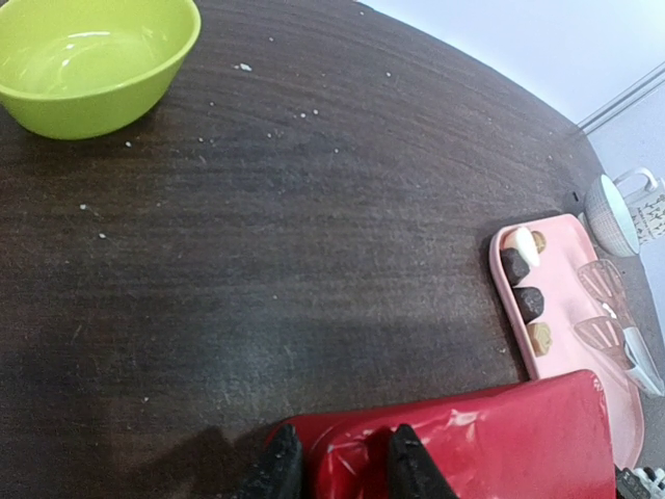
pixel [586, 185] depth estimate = 0.47 m
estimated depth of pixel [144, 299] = 0.13 m
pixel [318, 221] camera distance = 0.19 m
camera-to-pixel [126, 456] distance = 0.11 m
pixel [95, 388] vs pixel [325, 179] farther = pixel [325, 179]
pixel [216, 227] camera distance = 0.16 m
